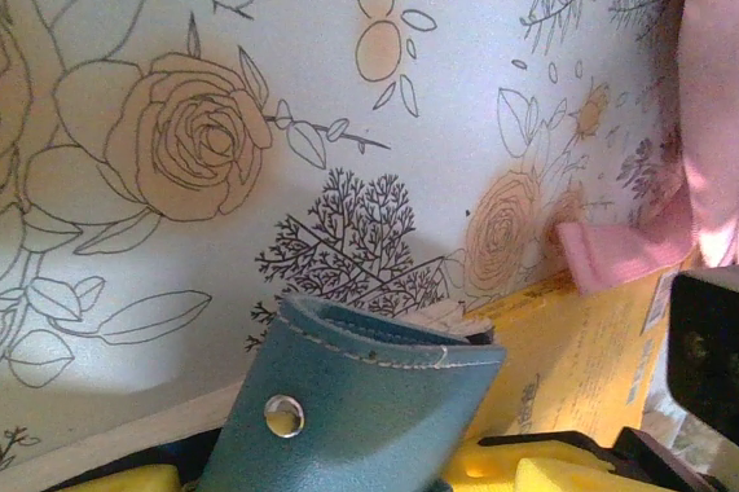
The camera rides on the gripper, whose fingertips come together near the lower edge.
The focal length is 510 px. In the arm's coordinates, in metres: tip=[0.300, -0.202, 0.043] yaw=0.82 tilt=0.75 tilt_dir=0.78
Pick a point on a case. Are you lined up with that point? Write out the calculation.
Case: at (334, 439)
Going straight down, the gripper lands at: (348, 483)
Gap right in the picture ≈ -0.004 m
Gap up in the picture ≈ 0.014 m
Picture right, in the arm's axes = (cos(yaw), sin(yaw)) = (cos(0.82), sin(0.82)) = (0.682, 0.731)
Picture up, in the arm's axes = (-sin(yaw), cos(yaw)) = (-0.731, 0.682)
Move = gap right × picture right + gap up × picture up = -0.004 × (0.682, 0.731) + 0.014 × (-0.731, 0.682) = (-0.013, 0.007) m
Target = tip + move = (0.300, -0.202) + (-0.013, 0.007) = (0.287, -0.195) m
Distance to move = √((-0.013)² + 0.007²) = 0.015 m
Lined up (within 0.02 m)? 0.015 < 0.02, so yes
